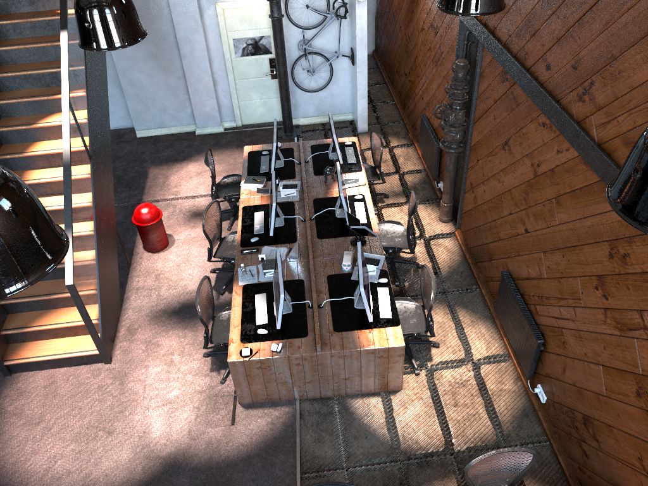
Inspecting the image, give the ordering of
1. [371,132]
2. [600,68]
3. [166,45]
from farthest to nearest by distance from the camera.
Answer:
[166,45], [371,132], [600,68]

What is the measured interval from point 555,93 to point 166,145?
7374 millimetres

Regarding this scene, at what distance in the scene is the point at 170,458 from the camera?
18.0 ft

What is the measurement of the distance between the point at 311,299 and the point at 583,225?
281 cm

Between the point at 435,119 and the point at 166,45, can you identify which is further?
the point at 166,45

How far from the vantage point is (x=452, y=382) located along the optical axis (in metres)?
6.00

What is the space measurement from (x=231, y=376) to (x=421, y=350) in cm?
216

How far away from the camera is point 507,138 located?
577 cm

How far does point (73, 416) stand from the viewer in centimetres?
594

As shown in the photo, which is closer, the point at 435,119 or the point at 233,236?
the point at 233,236

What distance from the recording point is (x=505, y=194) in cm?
600

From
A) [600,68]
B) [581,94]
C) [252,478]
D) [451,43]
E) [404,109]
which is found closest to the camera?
[600,68]

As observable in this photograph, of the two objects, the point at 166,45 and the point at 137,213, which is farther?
the point at 166,45

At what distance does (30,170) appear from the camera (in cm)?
678

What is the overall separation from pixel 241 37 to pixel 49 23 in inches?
133

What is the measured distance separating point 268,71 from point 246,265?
4.83m

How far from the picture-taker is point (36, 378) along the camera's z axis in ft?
20.8

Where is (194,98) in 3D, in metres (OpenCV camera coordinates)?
(-2.32, -2.59, 10.04)

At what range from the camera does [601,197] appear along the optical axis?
4.14 meters

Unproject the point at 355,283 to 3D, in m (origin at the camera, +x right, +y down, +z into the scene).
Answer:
(0.34, 0.45, 6.17)

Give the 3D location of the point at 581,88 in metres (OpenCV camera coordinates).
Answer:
(1.95, -1.16, 4.24)

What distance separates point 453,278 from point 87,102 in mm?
5006

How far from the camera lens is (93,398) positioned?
20.0 feet
